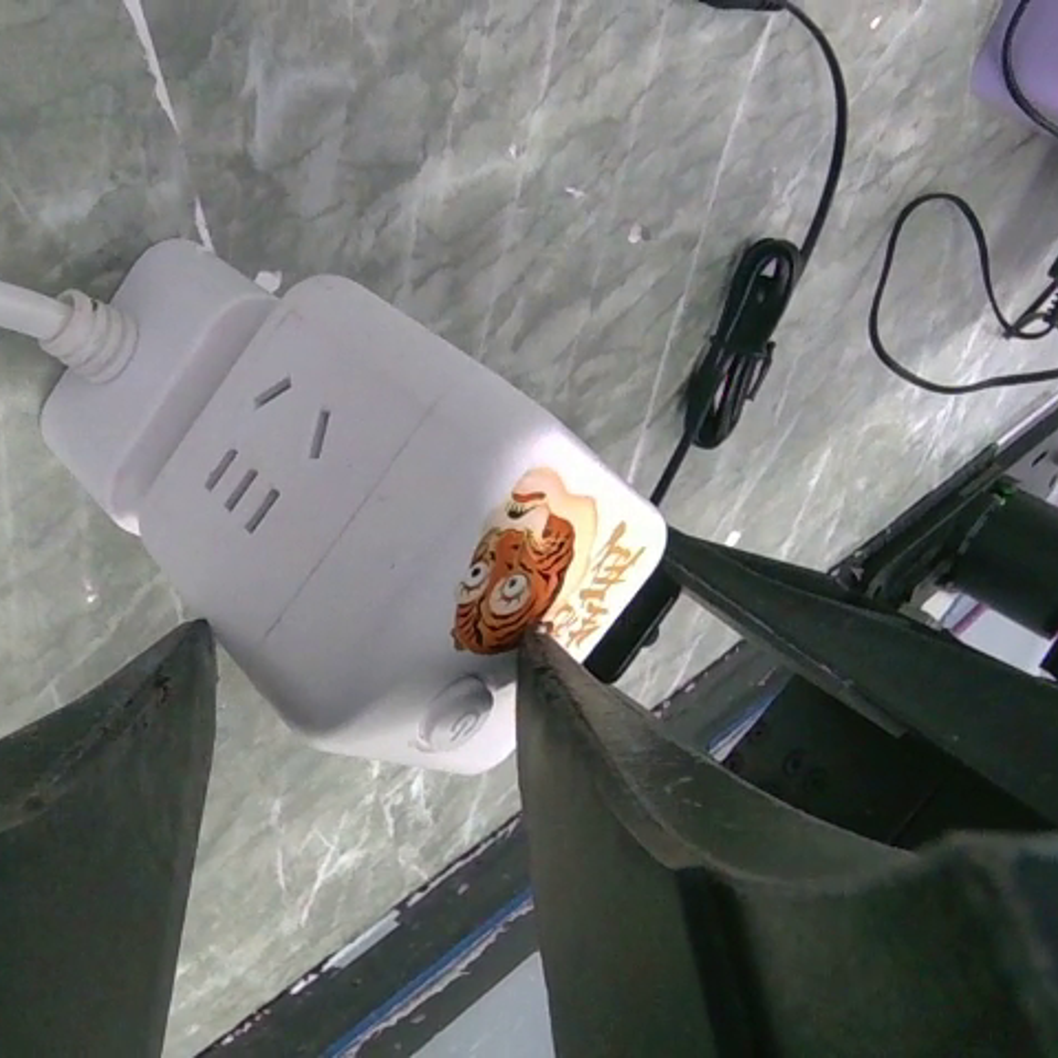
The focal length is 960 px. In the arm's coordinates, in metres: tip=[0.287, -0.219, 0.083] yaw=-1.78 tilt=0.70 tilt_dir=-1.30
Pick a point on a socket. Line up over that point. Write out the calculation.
Socket: at (320, 497)
Spot straight below the gripper: (366, 646)
Gap right in the image ≈ -0.006 m
Gap up in the image ≈ 0.028 m
Image right, in the arm's axes = (cos(yaw), sin(yaw)) = (cos(-1.78), sin(-1.78)) = (-0.208, -0.978)
Image up, in the arm's axes = (-sin(yaw), cos(yaw)) = (0.978, -0.208)
Move = gap right × image right + gap up × image up = -0.006 × (-0.208, -0.978) + 0.028 × (0.978, -0.208) = (0.029, 0.000) m
New position = tip + move = (0.287, -0.219) + (0.029, 0.000) = (0.316, -0.219) m
Length of the move = √(0.029² + 0.000²) = 0.029 m
Already lined up (within 0.02 m)? 0.029 ≥ 0.02, so no
